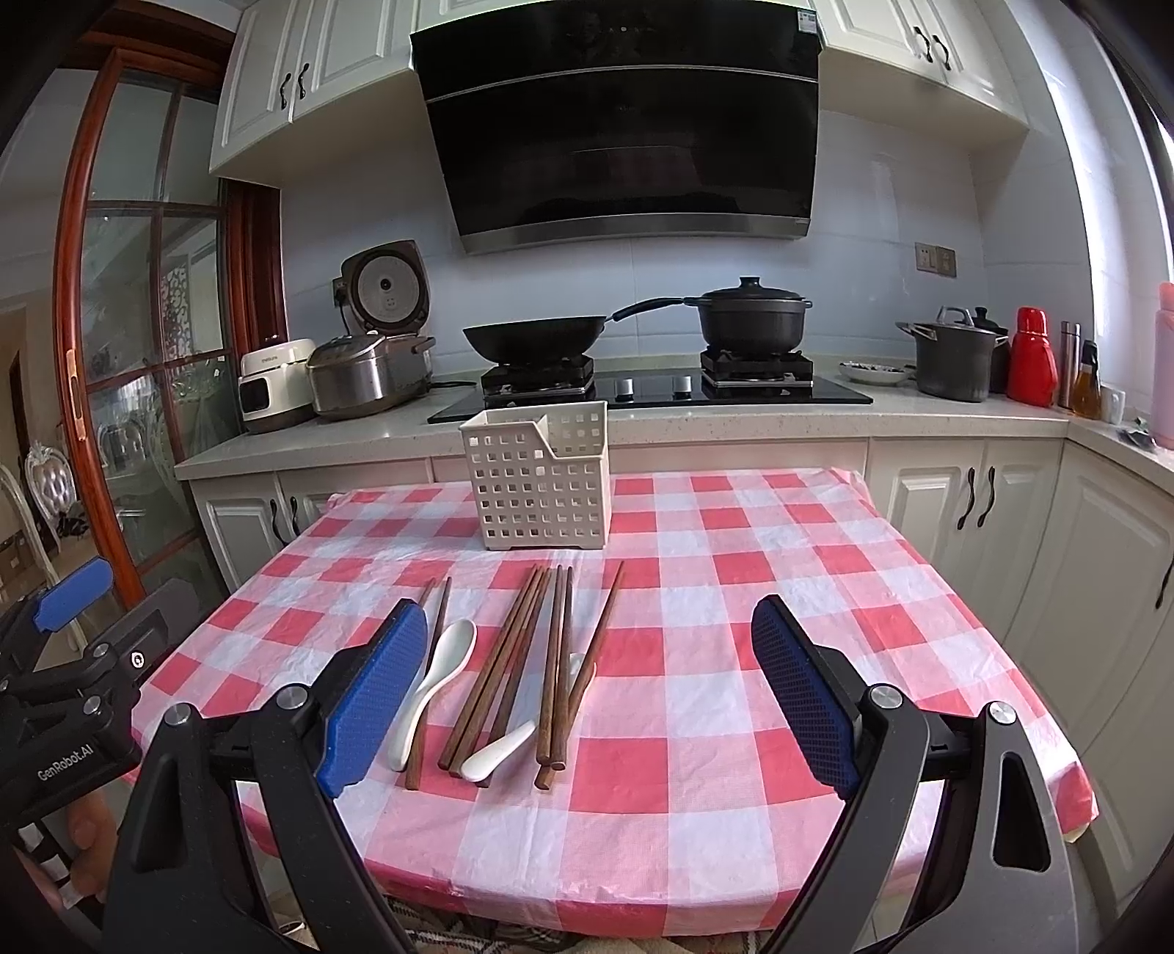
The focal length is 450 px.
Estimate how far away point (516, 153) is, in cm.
83.9
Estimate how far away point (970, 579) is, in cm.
73.3
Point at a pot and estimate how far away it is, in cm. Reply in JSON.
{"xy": [360, 376], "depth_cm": 90.1}
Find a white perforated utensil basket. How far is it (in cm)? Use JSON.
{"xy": [540, 475], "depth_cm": 47.0}
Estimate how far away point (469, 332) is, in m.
0.87
